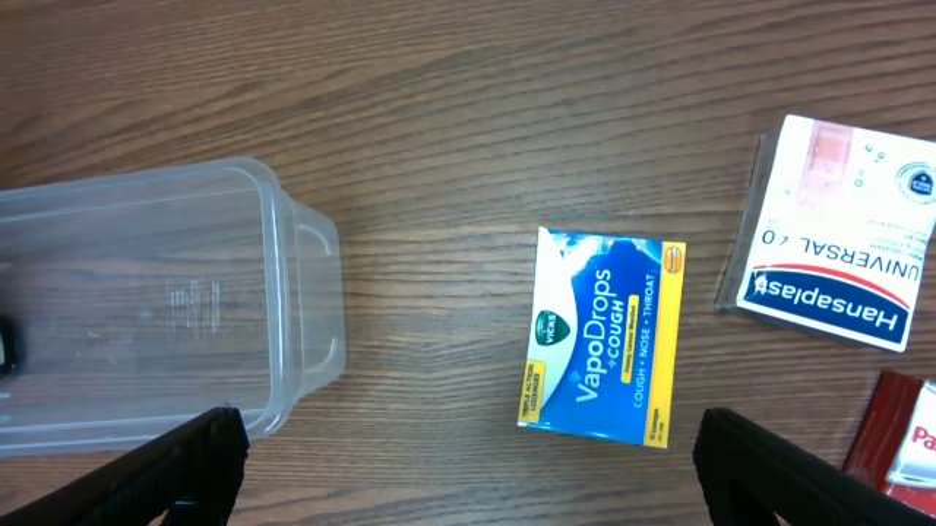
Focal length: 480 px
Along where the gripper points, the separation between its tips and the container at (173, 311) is 21.6 cm.
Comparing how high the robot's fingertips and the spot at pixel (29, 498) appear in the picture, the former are higher.
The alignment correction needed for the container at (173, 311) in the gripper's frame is 20.8 cm left and 10.1 cm down.
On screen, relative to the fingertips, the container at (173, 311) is higher.
